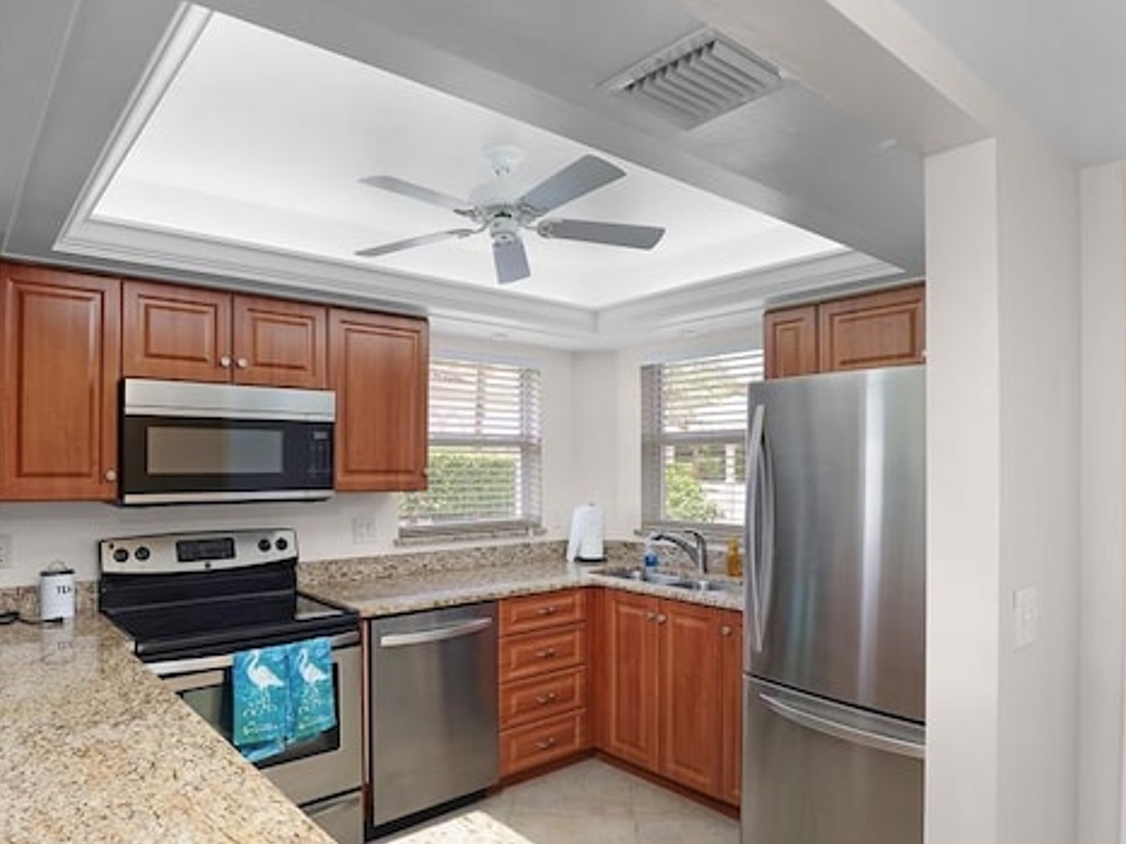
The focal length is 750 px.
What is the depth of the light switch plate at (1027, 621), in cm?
160.3
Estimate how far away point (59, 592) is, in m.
2.60
